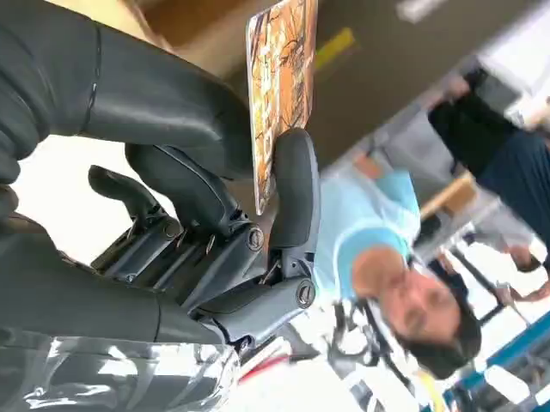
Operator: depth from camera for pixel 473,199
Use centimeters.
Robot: 276.9 cm
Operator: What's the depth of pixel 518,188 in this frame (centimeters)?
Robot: 182.2 cm
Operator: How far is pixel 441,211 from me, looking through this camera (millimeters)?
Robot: 2867 mm
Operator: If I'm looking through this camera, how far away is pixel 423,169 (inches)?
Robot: 104.8 in
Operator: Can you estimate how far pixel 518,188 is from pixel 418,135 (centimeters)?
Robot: 90.3 cm
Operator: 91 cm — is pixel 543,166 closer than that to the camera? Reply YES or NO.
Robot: NO
